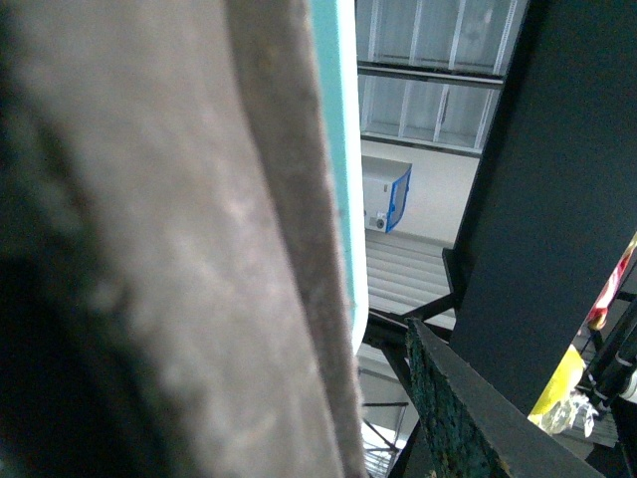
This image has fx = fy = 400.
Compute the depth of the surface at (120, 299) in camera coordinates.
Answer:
6.1 centimetres
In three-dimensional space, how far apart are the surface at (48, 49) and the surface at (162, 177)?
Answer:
2.3 centimetres
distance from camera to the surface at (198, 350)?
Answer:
6.6 centimetres
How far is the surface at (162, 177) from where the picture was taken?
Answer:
6.4 centimetres
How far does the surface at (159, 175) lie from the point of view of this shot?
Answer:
6.4 centimetres
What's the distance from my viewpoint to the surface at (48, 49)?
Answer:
5.7 centimetres
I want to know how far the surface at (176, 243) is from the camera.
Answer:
6.5 centimetres
